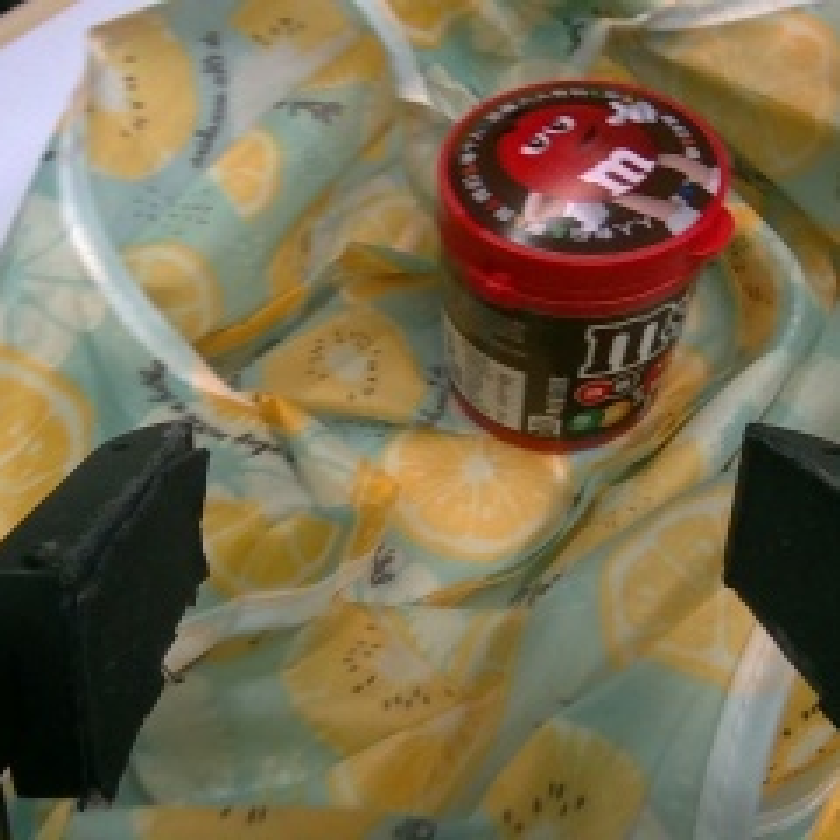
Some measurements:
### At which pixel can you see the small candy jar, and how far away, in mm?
(575,264), 153 mm

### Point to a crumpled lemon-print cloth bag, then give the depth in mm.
(393,579), 195 mm

